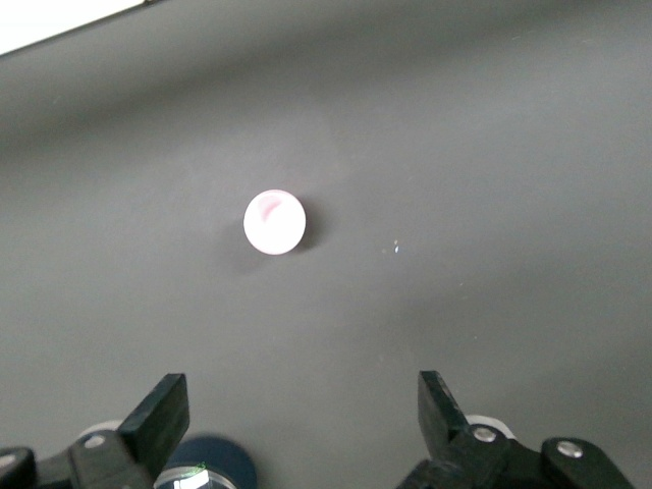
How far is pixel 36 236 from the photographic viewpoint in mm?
564

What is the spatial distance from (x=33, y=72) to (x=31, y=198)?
0.17 m

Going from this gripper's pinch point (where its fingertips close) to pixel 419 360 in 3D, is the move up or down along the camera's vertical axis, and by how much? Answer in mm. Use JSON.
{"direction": "down", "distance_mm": 108}

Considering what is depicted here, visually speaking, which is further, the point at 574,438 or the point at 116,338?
the point at 574,438

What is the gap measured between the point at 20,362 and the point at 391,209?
59.4 centimetres

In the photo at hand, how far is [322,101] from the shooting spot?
0.56m

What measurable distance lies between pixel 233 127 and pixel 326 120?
13.2 cm

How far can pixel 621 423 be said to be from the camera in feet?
2.05

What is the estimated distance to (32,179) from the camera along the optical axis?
1.822 feet

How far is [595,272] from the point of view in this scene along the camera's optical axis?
23.50 inches

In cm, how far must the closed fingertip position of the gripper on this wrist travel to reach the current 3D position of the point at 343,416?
48.6

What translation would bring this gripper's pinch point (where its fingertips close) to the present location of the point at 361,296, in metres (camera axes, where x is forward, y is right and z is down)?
(0.425, 0.058, 0.009)

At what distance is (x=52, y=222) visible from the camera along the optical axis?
562 mm

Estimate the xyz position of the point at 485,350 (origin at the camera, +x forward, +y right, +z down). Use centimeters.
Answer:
(60.4, 24.0, 15.7)

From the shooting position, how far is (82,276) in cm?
57.2

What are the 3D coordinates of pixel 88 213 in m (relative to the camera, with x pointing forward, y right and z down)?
(0.563, -0.346, -0.051)

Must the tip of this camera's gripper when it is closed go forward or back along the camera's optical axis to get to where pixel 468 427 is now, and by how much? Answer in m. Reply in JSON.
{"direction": "back", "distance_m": 0.052}

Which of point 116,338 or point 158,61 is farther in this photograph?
point 116,338

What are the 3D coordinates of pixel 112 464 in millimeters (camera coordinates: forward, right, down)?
(93, -52, 51)

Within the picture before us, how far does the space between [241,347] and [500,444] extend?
0.53 metres

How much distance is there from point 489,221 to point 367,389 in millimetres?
314

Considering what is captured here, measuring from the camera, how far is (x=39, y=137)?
55.0 cm

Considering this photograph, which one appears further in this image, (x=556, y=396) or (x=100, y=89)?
(x=556, y=396)

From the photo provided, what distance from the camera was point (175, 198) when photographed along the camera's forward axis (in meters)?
0.56

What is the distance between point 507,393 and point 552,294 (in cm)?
16.9
